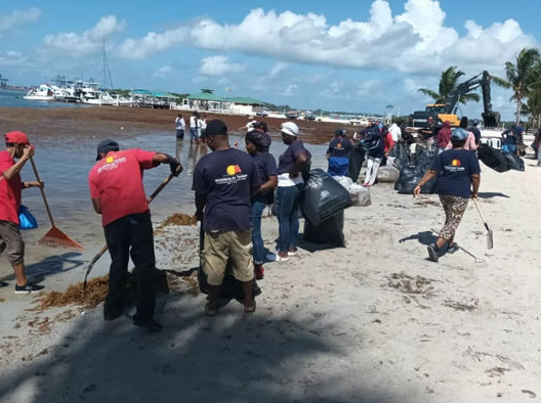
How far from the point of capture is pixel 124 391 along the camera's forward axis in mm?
3077

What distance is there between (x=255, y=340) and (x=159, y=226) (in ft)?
13.5

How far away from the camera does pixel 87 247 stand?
21.0 ft

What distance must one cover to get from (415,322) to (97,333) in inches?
107

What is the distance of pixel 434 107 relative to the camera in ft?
99.5

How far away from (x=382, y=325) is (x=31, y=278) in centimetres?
380

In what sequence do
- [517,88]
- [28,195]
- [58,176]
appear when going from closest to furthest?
[28,195], [58,176], [517,88]

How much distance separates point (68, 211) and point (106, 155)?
4.78 meters

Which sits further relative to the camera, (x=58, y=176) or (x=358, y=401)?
(x=58, y=176)

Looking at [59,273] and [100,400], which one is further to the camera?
[59,273]

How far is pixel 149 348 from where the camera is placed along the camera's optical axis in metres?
3.62

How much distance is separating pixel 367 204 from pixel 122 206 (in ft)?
21.0

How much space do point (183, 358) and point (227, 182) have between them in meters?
1.38

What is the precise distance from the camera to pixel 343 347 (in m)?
3.73

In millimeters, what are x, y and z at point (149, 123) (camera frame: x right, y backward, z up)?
(-9671, -37281, 6249)

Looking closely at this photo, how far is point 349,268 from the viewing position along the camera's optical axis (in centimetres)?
558

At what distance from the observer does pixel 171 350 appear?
360cm

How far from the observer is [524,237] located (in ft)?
23.8

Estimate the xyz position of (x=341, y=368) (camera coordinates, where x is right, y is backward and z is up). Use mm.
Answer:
(514, -3421, -1208)

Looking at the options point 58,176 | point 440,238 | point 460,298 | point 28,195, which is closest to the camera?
point 460,298

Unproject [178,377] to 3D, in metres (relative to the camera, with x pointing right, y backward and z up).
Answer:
(-0.62, -3.23, -1.20)

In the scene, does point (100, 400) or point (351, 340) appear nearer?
point (100, 400)

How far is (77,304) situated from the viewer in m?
4.45
